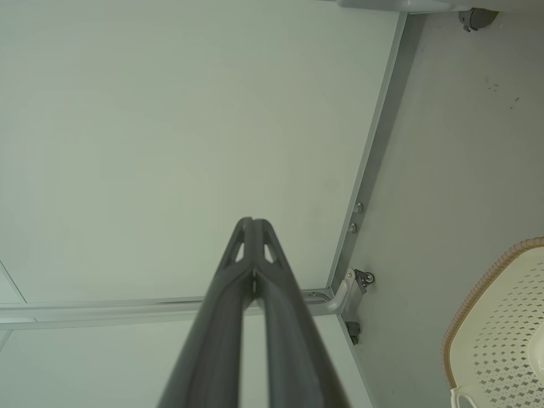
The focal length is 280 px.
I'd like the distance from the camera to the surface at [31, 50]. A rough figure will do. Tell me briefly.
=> Its depth is about 22in.
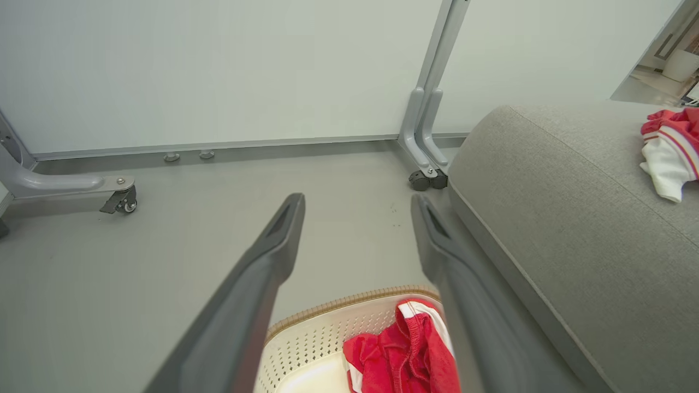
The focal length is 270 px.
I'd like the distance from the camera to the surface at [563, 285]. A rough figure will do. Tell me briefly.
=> Its depth is about 16in.
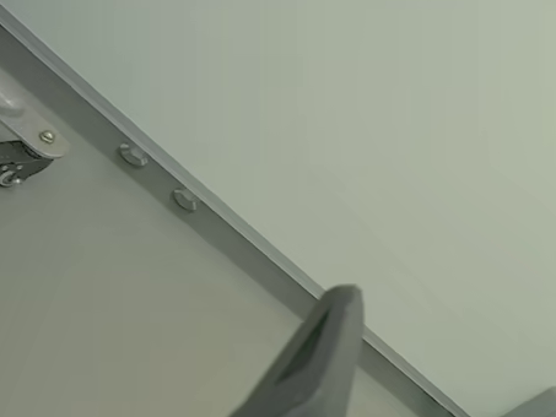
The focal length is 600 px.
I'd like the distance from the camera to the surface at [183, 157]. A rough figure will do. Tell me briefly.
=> Its depth is about 33in.
